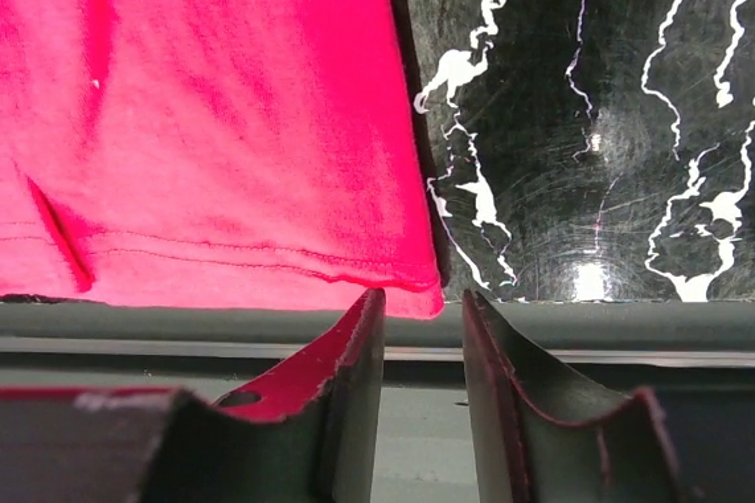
how much distance between gripper fingers and the red cloth at pixel <206, 143>
No need to be exact. Use a full sentence.
Answer:
Right now, the red cloth at pixel <206, 143> is 3 in from the gripper tips.
